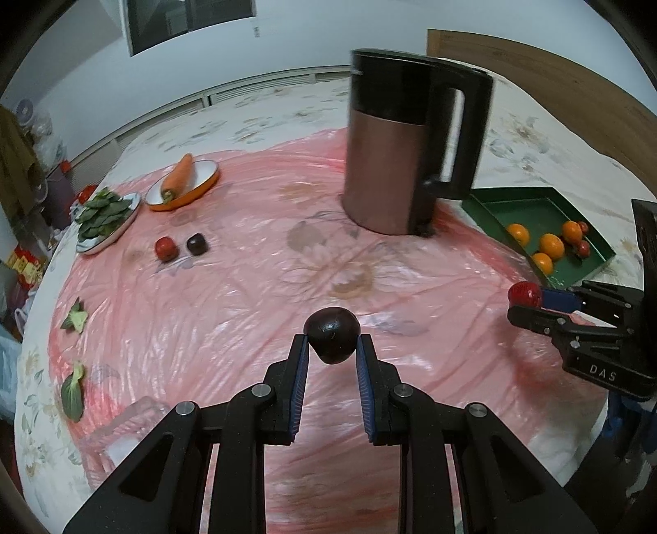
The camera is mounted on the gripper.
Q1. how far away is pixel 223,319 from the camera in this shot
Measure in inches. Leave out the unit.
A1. 9.4

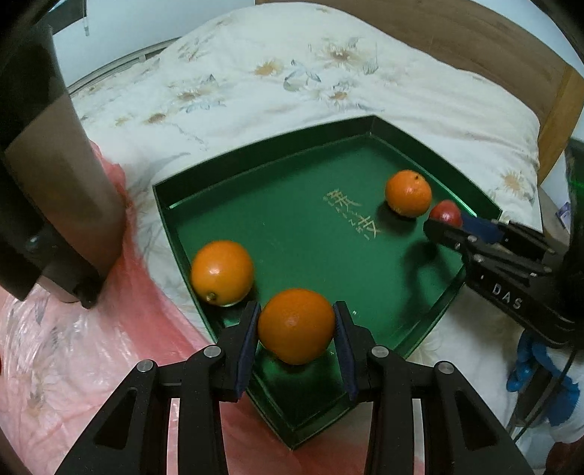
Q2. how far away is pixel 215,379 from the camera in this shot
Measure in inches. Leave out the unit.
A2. 2.5

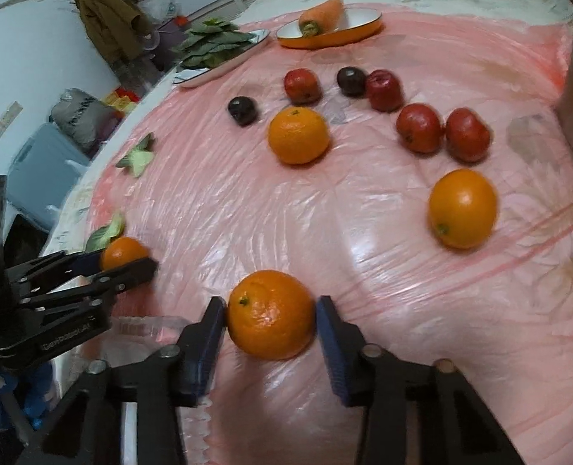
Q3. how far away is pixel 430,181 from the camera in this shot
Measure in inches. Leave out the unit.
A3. 5.0

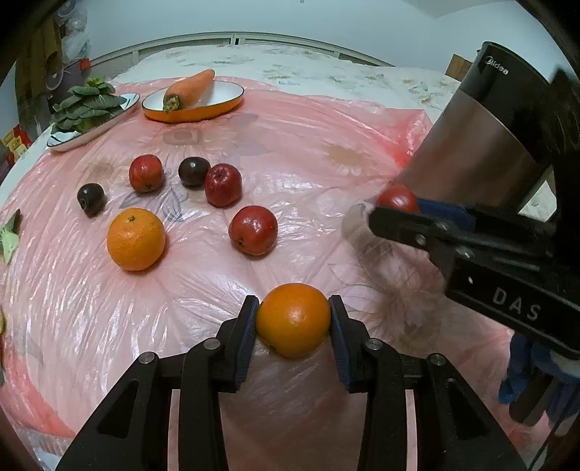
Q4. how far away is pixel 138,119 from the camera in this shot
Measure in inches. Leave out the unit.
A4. 9.2

